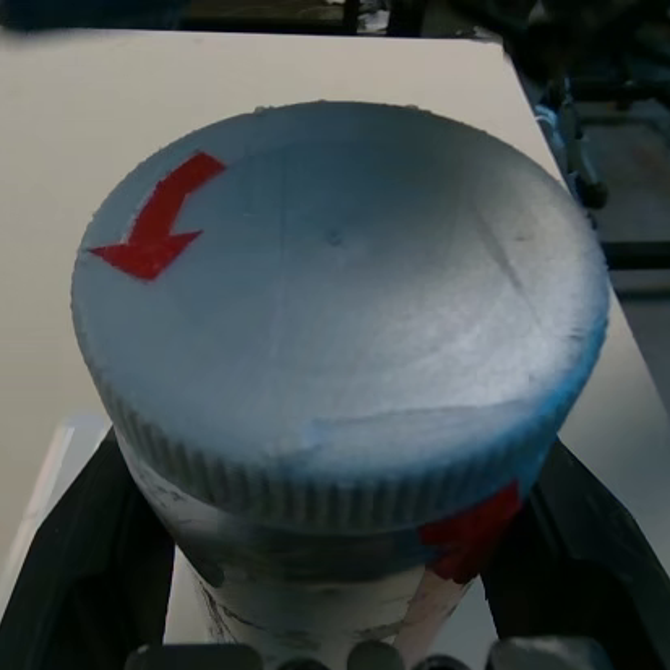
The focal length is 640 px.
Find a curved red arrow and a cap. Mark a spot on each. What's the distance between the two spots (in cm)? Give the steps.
Curved red arrow: pixel (151, 247), depth ≈ 7.2 cm
Cap: pixel (339, 304), depth ≈ 6.6 cm
Offset across the image ≈ 2.2 cm
Depth offset = 7.2 - 6.6 = 0.6 cm
Straight-line distance = sqrt(offset across the image^2 + depth offset^2) = sqrt(2.2^2 + 0.6^2) = 2.3 cm
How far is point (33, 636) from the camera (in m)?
0.072
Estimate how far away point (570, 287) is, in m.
0.067
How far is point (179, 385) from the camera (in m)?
0.063
